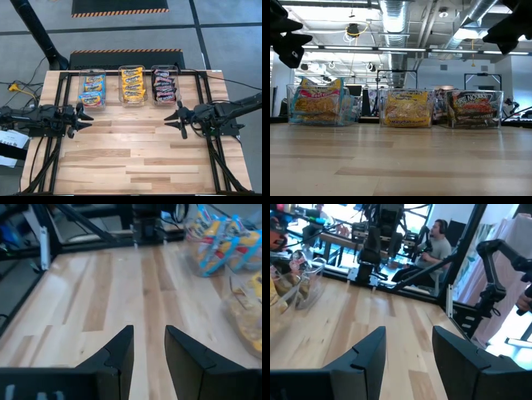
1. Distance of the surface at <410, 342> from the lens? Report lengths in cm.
46.5 centimetres
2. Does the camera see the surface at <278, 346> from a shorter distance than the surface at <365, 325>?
yep
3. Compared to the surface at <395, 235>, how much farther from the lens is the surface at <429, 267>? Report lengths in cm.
27.6 centimetres
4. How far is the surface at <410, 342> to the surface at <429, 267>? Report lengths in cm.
39.7 centimetres
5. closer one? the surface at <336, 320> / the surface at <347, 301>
the surface at <336, 320>
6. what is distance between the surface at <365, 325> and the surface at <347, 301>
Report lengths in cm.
14.7 centimetres
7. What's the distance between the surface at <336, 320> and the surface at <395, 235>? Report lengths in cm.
27.7 centimetres
